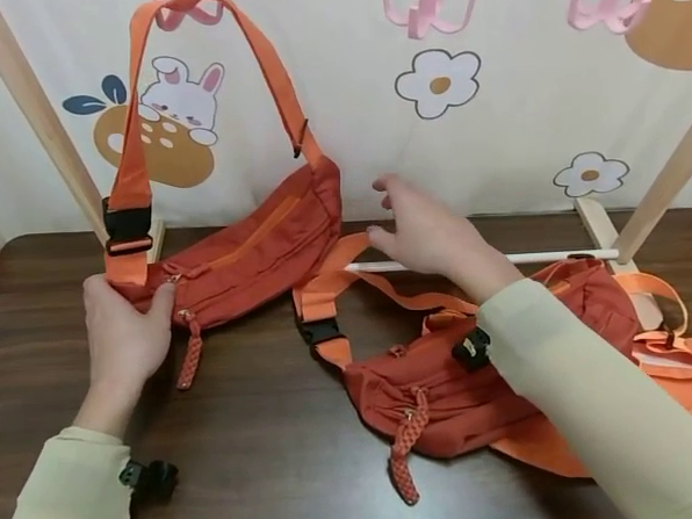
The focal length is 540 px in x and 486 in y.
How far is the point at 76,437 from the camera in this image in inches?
16.96

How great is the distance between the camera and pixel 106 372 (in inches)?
18.36

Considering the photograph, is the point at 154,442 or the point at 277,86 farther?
the point at 154,442

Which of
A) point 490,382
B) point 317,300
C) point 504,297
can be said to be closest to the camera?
point 504,297

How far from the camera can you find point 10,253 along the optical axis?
698 mm

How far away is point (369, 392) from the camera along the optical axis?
547 mm

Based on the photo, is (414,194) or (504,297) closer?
(504,297)

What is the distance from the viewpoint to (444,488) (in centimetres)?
51.3

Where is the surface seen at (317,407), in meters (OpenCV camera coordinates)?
(-0.030, 0.170, 0.569)

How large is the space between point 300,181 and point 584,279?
32.2cm

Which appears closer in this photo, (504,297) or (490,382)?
(504,297)

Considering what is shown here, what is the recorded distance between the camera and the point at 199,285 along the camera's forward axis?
1.970 feet

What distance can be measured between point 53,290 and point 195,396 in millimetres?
246

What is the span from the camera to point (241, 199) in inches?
27.52

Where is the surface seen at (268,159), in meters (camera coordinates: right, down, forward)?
(-0.090, -0.129, 0.619)

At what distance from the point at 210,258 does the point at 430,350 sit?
27.2cm

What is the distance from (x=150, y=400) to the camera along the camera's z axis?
1.878 feet

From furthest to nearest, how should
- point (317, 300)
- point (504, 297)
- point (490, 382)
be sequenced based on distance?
1. point (317, 300)
2. point (490, 382)
3. point (504, 297)

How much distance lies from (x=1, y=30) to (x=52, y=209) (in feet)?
1.027

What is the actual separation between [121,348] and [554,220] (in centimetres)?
58.5

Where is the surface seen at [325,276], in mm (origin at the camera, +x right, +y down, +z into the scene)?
(-24, 22, 628)

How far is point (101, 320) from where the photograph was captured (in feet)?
1.632

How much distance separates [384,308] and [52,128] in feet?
1.285
